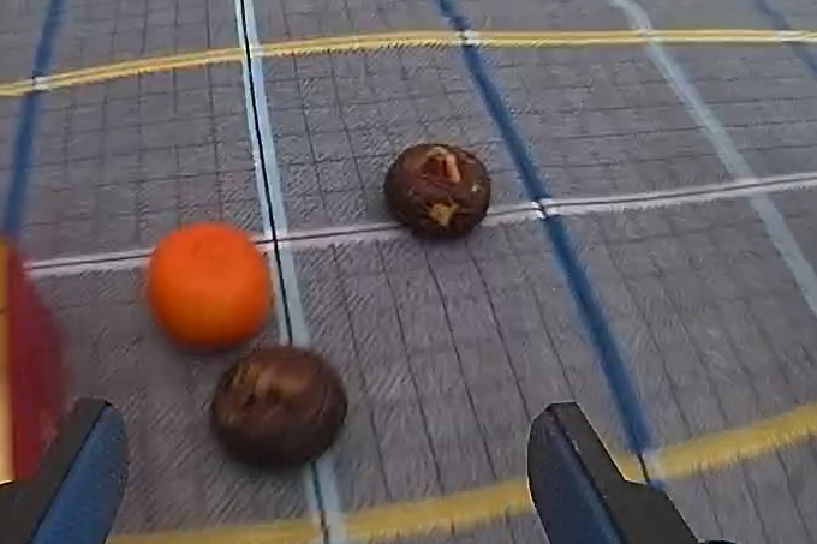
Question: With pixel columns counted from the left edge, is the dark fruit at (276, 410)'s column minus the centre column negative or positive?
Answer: Negative.

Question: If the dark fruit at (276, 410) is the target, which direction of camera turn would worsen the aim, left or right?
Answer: Right.

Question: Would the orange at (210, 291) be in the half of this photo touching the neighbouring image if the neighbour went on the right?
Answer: No.

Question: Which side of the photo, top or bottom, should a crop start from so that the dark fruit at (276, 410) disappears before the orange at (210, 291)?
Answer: Bottom.

